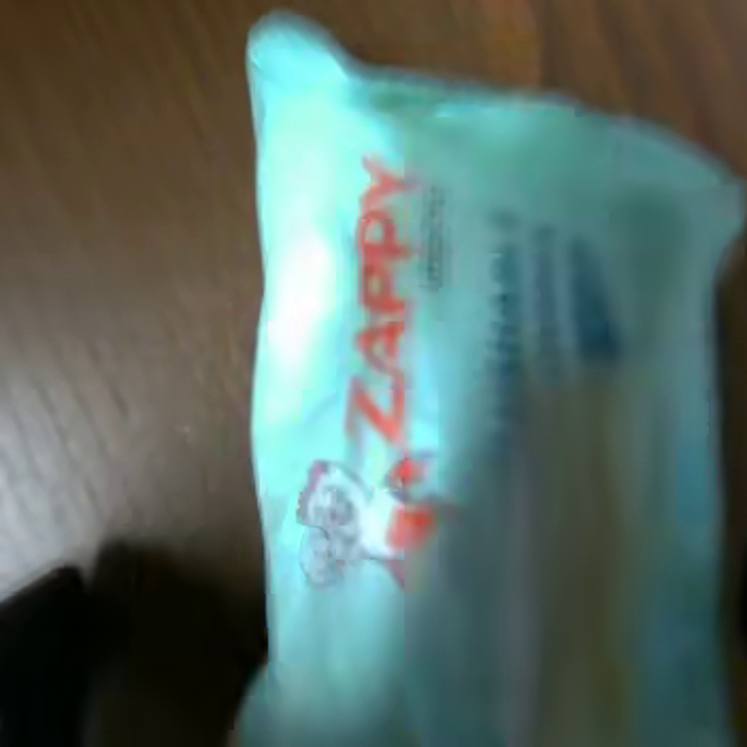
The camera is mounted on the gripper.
Can you confirm the teal packet lies to the right of the end effector?
Options: No | Yes
Yes
How far forward, along the gripper's axis, is the teal packet from the tips of the jaws, in cm?
0.6 cm
Using the camera on my hand, how far up or down is the teal packet from where I point?
Options: up 5.2 cm | down 5.2 cm
up 5.2 cm
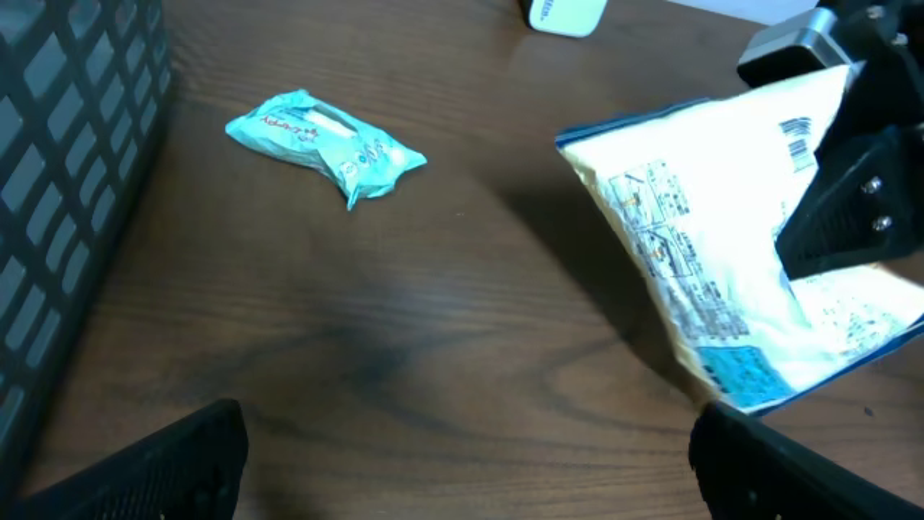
Can you confirm the teal packet lies to the right of the end effector?
Options: Yes | No
No
How far forward, along the gripper's axis, is the teal packet from the tips of the jaws?
Options: 124.3 cm | 27.0 cm | 57.9 cm
27.0 cm
Using the camera on my hand, how far up or down is the teal packet from where I point, in cm?
Up 1.0 cm
